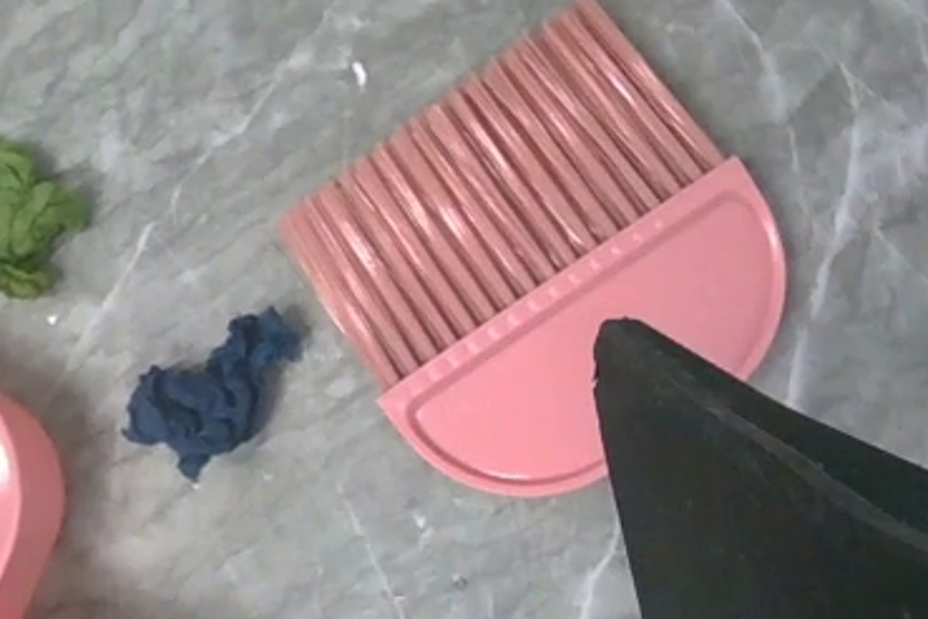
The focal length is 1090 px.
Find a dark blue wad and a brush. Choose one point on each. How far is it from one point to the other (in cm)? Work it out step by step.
Dark blue wad: at (215, 388), depth ≈ 32.5 cm
Brush: at (559, 267), depth ≈ 31.0 cm
Difference in the image plane ≈ 10.6 cm
Depth difference = 32.5 - 31.0 = 1.5 cm
Straight-line distance = sqrt(difference in the image plane^2 + depth difference^2) = sqrt(10.6^2 + 1.5^2) = 10.7 cm
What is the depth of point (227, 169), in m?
0.348
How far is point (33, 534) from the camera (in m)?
0.331
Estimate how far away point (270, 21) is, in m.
0.349
